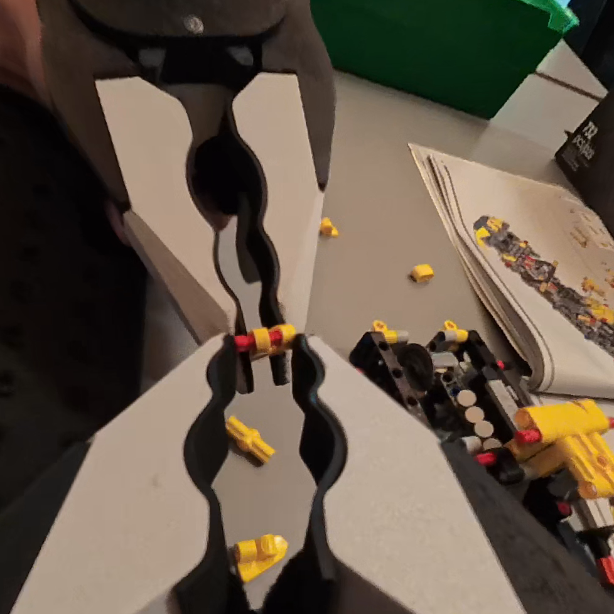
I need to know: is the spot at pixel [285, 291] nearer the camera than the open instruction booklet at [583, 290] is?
yes
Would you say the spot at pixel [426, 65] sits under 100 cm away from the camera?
yes
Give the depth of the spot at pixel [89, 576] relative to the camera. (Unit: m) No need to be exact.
0.06 m
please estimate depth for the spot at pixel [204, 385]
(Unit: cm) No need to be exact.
11 cm
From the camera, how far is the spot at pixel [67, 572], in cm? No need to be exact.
6 cm
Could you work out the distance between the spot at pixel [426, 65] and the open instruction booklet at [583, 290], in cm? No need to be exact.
27 cm
